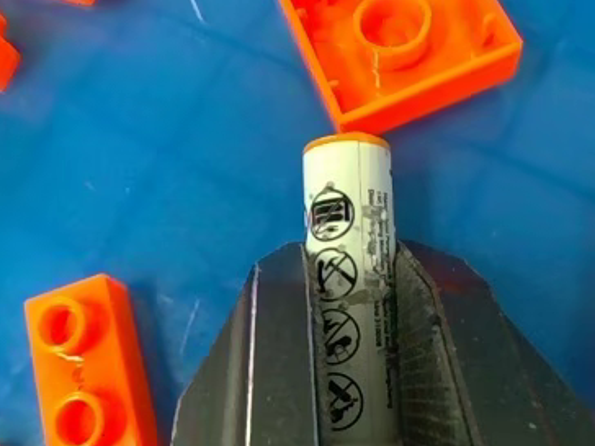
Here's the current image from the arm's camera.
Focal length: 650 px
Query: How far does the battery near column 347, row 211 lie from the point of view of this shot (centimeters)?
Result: 9.7 centimeters
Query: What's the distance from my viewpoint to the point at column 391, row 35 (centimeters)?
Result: 12.1 centimeters
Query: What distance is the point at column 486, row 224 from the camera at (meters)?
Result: 0.110 meters
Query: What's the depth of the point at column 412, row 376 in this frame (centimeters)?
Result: 8.1 centimeters
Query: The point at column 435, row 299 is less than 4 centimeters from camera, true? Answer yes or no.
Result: no
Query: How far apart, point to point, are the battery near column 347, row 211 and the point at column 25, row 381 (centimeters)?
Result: 6.9 centimeters
